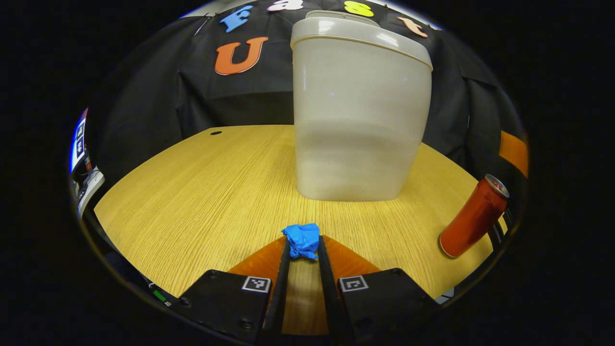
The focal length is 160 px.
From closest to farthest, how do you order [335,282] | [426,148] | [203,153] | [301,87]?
[335,282] → [301,87] → [203,153] → [426,148]

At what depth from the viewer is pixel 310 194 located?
0.712ft

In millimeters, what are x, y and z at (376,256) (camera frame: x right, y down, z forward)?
(78, 99, 134)

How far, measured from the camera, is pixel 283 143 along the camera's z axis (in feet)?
1.379

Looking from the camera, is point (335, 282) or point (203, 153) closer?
point (335, 282)

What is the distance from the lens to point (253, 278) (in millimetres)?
69

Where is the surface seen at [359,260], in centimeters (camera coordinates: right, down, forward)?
(4.1, 7.3, 9.7)

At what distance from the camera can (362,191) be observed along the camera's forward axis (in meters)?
0.206

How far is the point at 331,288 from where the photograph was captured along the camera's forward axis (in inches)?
2.62

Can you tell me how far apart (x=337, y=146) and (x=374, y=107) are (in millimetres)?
66

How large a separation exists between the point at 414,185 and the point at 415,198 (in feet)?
0.145

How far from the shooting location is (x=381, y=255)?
13.4cm

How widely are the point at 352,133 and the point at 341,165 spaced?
46 millimetres

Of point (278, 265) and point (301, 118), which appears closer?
point (278, 265)

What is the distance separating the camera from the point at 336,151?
172mm

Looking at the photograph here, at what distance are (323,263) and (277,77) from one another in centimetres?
75.3

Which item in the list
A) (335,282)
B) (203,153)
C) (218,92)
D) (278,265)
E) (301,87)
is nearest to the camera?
(335,282)

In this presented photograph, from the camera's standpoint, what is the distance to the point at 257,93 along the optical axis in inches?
23.16

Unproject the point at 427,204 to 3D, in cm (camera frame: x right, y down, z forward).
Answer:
(20.6, 5.4, 19.7)

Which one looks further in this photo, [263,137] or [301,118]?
[263,137]

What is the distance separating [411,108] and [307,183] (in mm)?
174

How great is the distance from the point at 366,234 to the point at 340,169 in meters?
0.097

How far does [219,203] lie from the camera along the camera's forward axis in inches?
7.90
